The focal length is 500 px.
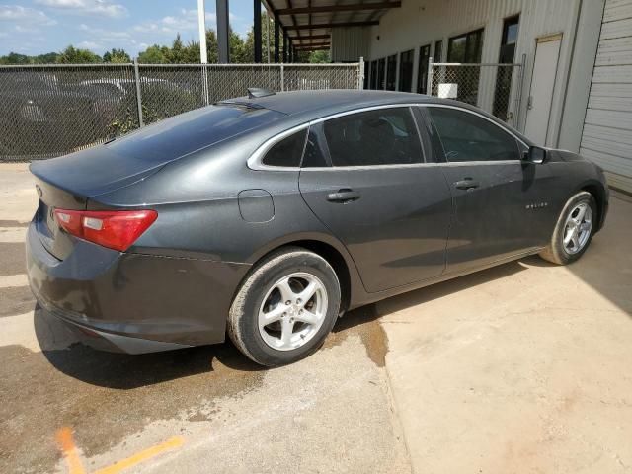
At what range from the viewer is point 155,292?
2.52 metres

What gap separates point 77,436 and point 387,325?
6.86 feet

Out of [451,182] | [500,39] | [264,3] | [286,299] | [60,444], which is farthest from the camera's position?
[264,3]

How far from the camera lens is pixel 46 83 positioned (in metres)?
9.94

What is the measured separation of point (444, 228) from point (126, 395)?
2.34 m

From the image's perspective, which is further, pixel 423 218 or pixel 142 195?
pixel 423 218

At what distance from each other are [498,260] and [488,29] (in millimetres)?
9945

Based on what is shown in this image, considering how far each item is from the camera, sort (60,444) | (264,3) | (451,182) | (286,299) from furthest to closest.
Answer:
(264,3), (451,182), (286,299), (60,444)

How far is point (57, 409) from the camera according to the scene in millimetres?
2695

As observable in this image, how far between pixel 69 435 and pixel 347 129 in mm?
2327

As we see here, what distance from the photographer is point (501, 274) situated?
456 centimetres

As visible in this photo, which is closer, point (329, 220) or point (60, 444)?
point (60, 444)

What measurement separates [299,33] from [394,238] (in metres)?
33.1

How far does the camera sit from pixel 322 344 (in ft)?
10.9

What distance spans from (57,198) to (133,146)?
0.63 m

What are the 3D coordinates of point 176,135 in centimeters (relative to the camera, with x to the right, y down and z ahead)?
(-88, -64, 312)

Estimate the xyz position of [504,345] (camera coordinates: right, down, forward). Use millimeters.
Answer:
(1261, 725, 3324)

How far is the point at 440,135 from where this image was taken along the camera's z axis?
3.61 metres

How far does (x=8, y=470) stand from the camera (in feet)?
7.41

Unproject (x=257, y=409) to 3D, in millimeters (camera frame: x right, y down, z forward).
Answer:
(-321, 941, 2707)

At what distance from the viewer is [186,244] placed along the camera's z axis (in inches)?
99.4

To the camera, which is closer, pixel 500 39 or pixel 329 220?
pixel 329 220

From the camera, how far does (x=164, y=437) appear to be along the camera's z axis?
8.16ft
